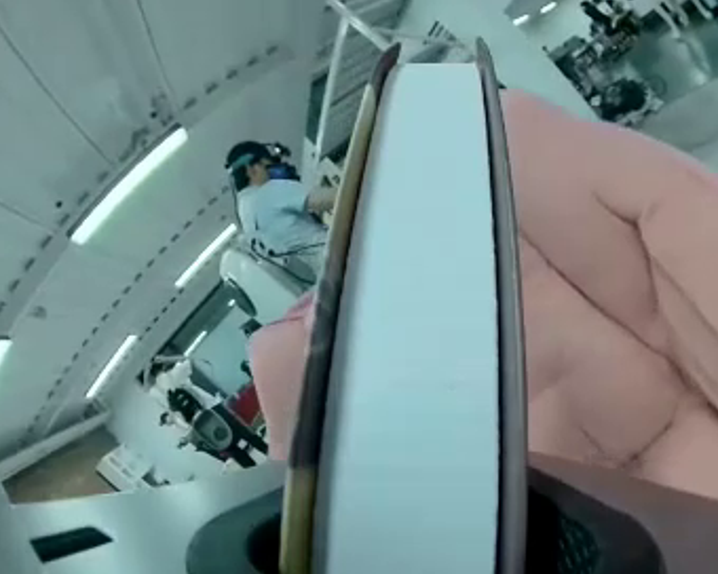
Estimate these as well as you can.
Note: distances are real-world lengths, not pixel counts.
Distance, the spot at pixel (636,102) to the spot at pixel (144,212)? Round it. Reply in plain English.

They're about 425 cm apart.

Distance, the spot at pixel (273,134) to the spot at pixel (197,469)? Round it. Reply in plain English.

They're about 545 cm apart.

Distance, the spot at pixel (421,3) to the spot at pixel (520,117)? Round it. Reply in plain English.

They're about 182 cm apart.

